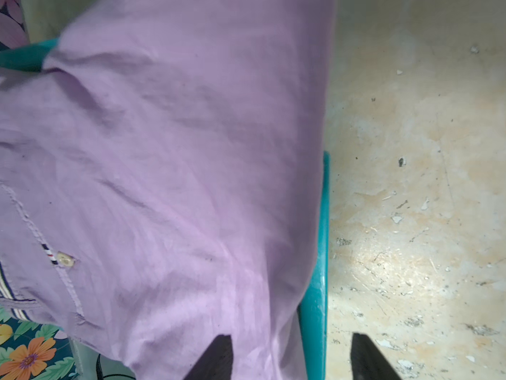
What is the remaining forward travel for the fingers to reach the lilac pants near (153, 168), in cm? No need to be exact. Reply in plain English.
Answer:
Along where the gripper points, the separation between its tips and the lilac pants near (153, 168) is 5cm.
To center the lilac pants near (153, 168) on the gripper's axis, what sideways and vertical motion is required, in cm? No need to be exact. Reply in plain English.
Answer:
The in-plane displacement from the gripper axis to the lilac pants near (153, 168) amounts to 6cm left and 5cm up.
